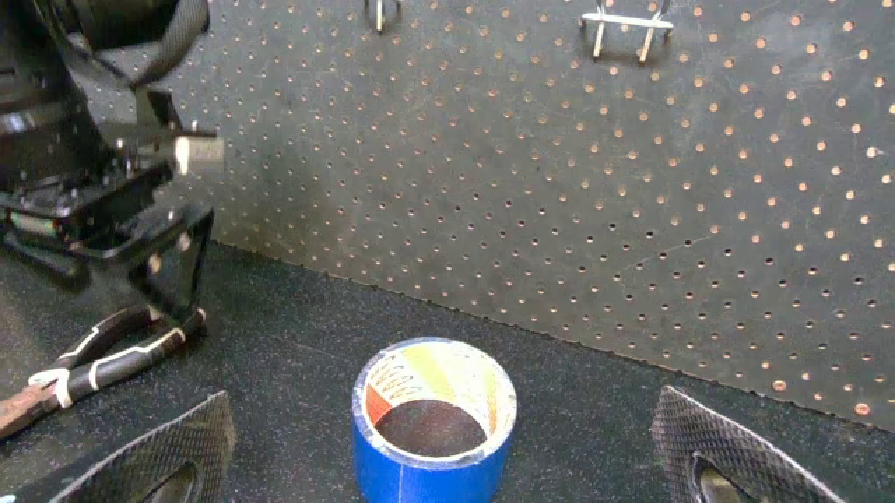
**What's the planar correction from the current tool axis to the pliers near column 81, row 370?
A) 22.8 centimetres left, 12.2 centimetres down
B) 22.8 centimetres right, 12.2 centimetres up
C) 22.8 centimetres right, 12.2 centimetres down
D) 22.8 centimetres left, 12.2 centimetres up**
A) 22.8 centimetres left, 12.2 centimetres down

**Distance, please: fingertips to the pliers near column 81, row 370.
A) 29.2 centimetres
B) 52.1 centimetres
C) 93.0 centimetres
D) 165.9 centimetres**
A) 29.2 centimetres

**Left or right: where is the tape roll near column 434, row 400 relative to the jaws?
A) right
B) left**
B) left

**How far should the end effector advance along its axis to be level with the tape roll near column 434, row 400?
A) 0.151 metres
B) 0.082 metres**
A) 0.151 metres

